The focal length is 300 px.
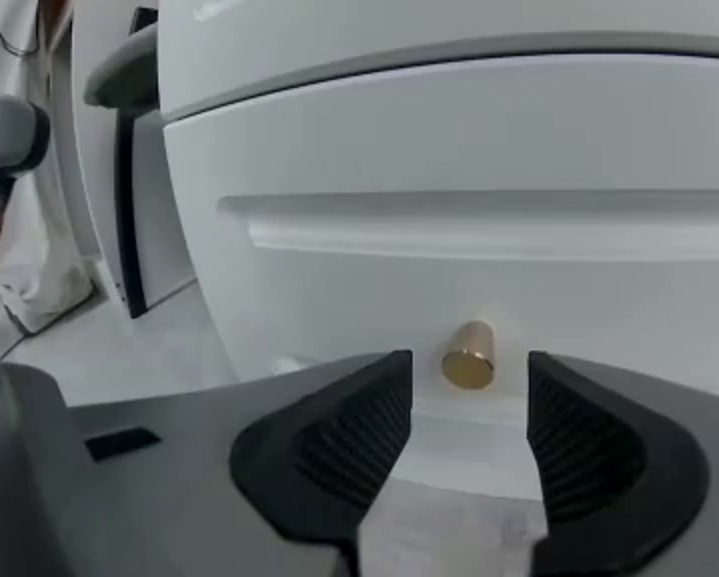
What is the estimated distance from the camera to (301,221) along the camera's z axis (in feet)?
0.497

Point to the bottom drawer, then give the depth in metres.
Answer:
(519,227), 0.100 metres

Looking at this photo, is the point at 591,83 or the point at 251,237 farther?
the point at 251,237

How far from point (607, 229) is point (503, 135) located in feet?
0.174

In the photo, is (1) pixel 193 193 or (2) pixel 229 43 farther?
(1) pixel 193 193

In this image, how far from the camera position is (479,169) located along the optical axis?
0.091 m

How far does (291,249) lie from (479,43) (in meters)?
0.129

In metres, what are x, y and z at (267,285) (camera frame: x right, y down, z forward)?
(-0.053, -0.001, 0.185)

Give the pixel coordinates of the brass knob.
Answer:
(469,351)

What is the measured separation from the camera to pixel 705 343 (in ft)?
0.263

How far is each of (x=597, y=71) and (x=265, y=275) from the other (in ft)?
0.608

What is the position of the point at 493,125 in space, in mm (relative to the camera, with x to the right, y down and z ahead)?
(42, -53, 81)

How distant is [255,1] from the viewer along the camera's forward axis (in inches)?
4.04

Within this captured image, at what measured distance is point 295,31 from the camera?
10.0cm

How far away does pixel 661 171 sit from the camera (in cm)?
5.9

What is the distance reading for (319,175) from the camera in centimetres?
12.7

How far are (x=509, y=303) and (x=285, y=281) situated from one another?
11.8 centimetres

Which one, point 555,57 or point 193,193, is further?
point 193,193

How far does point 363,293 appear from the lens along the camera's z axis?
152 mm
